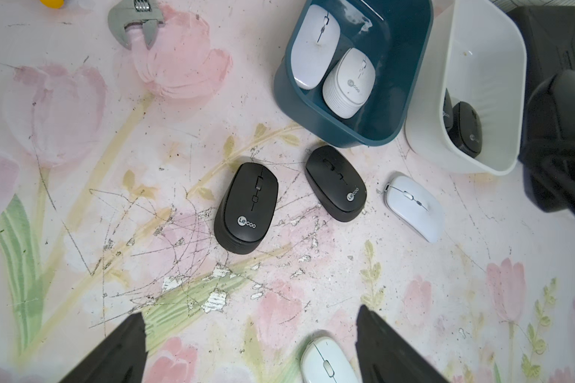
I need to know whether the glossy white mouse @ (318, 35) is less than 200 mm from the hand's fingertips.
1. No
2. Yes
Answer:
1.
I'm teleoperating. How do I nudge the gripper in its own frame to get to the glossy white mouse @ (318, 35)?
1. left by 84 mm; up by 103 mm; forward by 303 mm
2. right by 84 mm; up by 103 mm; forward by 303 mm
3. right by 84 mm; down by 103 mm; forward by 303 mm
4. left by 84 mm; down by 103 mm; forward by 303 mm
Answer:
2.
